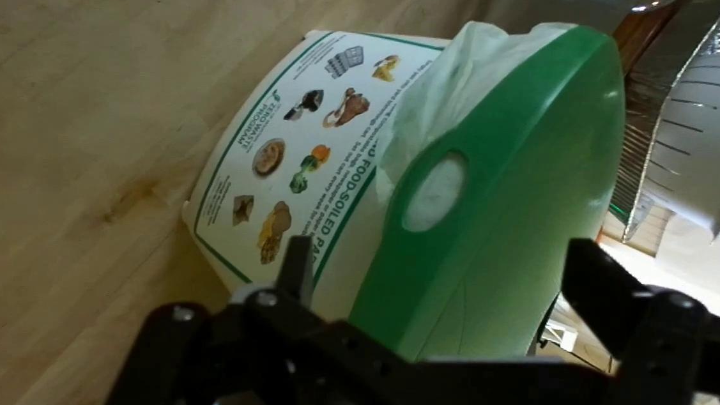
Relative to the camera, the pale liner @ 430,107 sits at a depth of 258 millimetres.
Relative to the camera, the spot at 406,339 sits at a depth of 215 millimetres.
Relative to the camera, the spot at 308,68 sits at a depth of 338 millimetres.
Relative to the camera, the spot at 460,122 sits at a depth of 232 millimetres.
